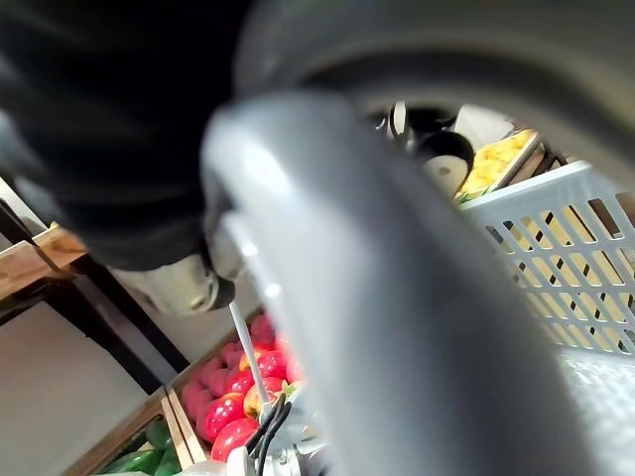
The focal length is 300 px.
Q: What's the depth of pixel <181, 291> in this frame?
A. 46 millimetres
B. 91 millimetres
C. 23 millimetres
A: B.
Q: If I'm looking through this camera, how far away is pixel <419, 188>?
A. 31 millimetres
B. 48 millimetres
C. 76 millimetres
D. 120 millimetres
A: C.
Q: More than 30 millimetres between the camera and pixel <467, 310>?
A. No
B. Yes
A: B.
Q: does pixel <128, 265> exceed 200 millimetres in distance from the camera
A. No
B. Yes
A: A.
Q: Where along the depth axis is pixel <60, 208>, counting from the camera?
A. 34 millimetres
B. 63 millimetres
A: B.
